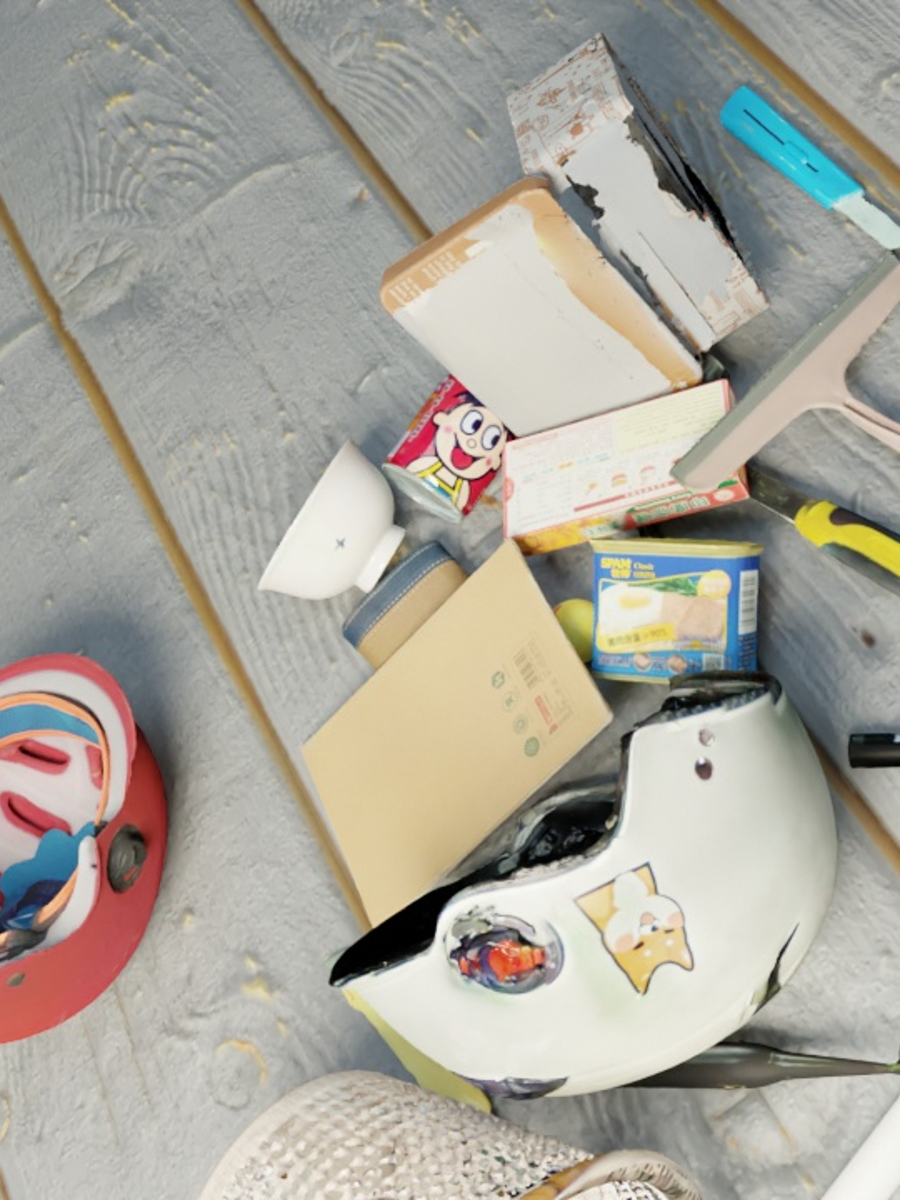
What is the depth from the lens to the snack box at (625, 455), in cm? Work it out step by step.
Opposite edges: (504, 534), (741, 471)
Real span across the view ≈ 15.4 cm
Span in pixels = √((741 - 504)² + (534 - 471)²) = 245 px
Focal length ≈ 1530 px
Depth = focal length · real span / span in pixels = 1530 · 15.4 / 245 = 96.2 cm
